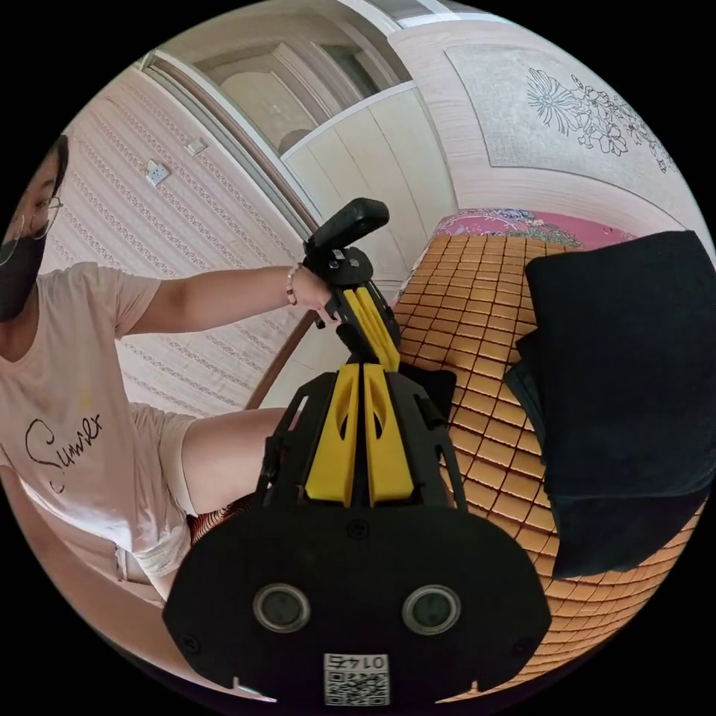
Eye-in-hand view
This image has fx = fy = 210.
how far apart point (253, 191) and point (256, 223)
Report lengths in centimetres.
Roughly 19.1 cm.
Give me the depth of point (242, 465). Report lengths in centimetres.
That's 30.3 cm.
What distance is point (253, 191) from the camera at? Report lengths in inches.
31.8 in, roughly.
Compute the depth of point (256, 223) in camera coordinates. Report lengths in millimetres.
Depth: 916 mm.
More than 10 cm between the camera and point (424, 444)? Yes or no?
No
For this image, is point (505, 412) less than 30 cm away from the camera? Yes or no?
Yes
